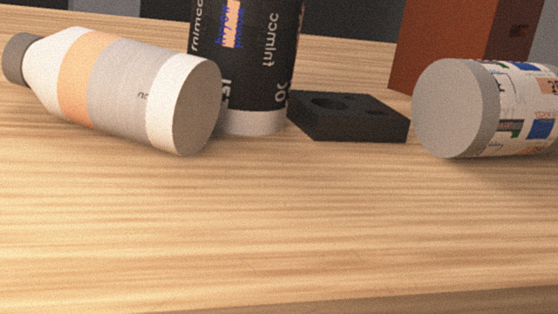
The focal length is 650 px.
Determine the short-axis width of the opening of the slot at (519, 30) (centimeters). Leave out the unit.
1.0
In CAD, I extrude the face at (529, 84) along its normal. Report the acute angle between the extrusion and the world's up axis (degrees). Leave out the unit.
42
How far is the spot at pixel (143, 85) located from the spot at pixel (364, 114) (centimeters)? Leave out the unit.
15.2
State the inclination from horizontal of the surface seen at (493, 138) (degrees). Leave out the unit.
73
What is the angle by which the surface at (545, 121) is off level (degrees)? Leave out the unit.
87
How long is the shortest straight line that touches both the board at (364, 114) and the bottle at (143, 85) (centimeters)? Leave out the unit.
6.6
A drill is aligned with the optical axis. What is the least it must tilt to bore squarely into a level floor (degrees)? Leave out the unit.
70
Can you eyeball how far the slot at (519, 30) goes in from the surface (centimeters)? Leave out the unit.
0.7
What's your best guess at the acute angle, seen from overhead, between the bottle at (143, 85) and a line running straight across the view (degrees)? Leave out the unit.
23
